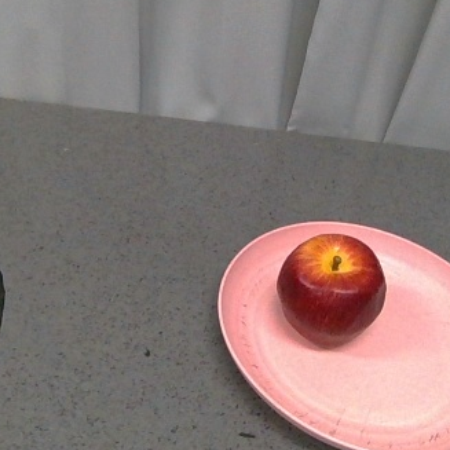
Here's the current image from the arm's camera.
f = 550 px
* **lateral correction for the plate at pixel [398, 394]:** Right
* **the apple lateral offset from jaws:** 4.1 inches to the right
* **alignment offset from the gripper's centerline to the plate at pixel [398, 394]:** 6.0 inches to the right, 10.7 inches down
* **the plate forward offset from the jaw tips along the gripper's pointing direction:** 7.3 inches
